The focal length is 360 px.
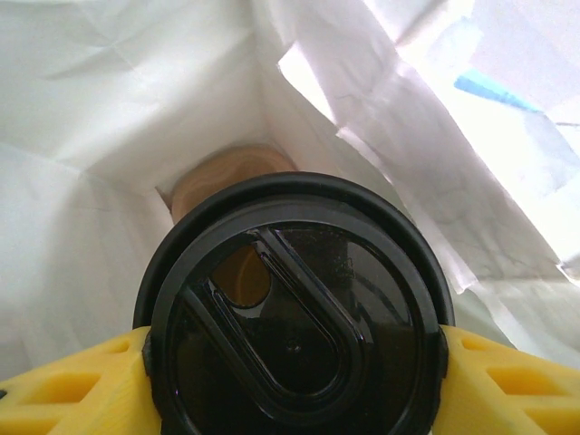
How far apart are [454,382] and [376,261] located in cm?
3.1

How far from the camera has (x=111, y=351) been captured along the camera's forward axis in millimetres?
79

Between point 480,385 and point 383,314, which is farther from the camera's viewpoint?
point 383,314

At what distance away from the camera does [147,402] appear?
0.260 ft

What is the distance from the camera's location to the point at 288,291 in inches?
3.41

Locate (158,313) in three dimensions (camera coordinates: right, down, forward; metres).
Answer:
(-0.031, 0.022, 0.083)

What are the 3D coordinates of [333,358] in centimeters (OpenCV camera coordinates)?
(1.0, 3.4, 8.6)

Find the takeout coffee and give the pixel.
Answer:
(209, 181)

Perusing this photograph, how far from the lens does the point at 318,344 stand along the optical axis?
3.39 inches

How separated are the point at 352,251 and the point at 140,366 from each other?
5.5 centimetres

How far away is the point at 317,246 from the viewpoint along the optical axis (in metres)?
0.088

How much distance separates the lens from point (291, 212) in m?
0.085

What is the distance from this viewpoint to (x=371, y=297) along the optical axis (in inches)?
3.44

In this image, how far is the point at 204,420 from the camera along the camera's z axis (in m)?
0.083

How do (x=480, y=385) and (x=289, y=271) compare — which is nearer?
(x=480, y=385)

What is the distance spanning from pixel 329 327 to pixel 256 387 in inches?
0.87

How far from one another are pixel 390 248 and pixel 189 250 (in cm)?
4.8
